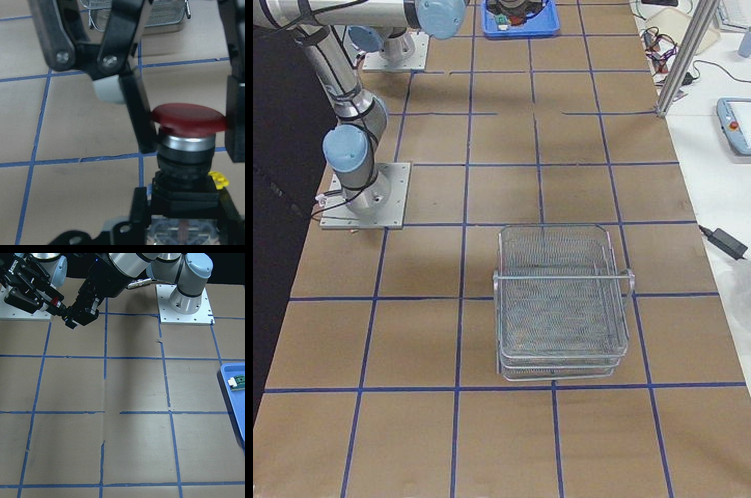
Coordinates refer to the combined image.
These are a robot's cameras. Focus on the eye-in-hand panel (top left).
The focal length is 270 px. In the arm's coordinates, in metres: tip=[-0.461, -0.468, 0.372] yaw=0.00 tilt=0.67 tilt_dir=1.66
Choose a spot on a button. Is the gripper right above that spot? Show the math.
Button: at (188, 118)
Spot straight below the gripper: (179, 203)
Gap right in the image ≈ 0.007 m
Gap up in the image ≈ 0.028 m
Image right, in the arm's axes = (cos(yaw), sin(yaw)) = (cos(0.00), sin(0.00)) = (1.000, 0.000)
Image up, in the arm's axes = (-sin(yaw), cos(yaw)) = (0.000, 1.000)
Move = gap right × image right + gap up × image up = 0.007 × (1.000, 0.000) + 0.028 × (0.000, 1.000) = (0.007, 0.028) m
New position = tip + move = (-0.461, -0.468) + (0.007, 0.028) = (-0.454, -0.440) m
Length of the move = √(0.007² + 0.028²) = 0.029 m
Lined up (within 0.02 m)? 0.029 ≥ 0.02, so no
